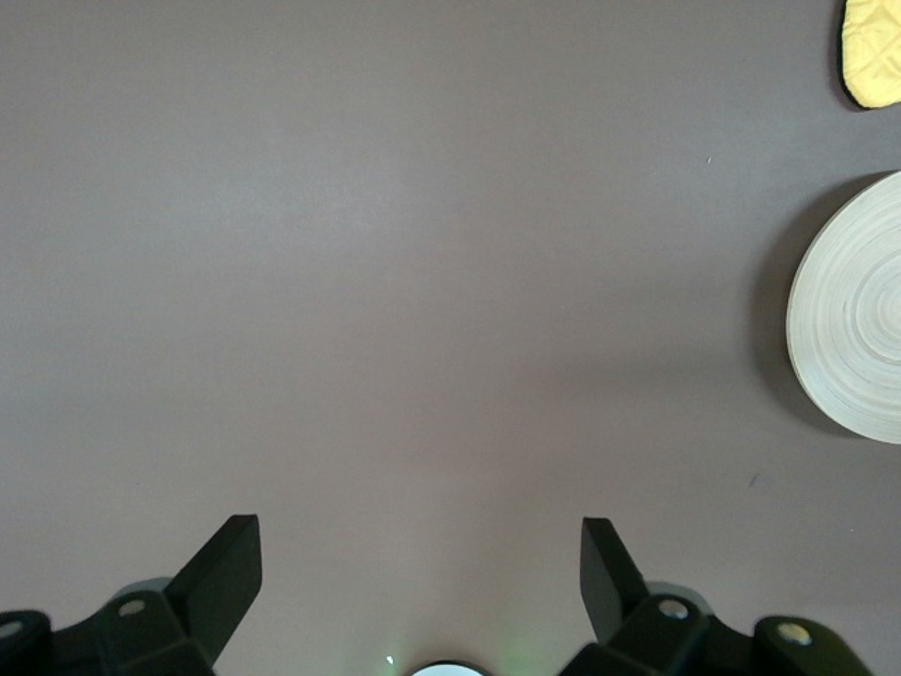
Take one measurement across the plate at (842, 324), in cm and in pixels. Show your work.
Real size ≈ 23.5 cm
Edges: (843, 207), (843, 426)
Apparent size = 426 − 207 = 219 px
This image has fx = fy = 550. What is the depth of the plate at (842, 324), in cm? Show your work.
Distance = focal length × real size ÷ apparent size = 550 × 23.5 ÷ 219 = 59.0 cm
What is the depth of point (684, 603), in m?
0.10
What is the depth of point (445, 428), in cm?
65.2
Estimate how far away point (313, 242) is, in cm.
61.5
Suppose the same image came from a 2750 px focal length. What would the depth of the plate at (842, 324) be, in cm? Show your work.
Distance = focal length × real size ÷ apparent size = 2750 × 23.5 ÷ 219 = 295.1 cm
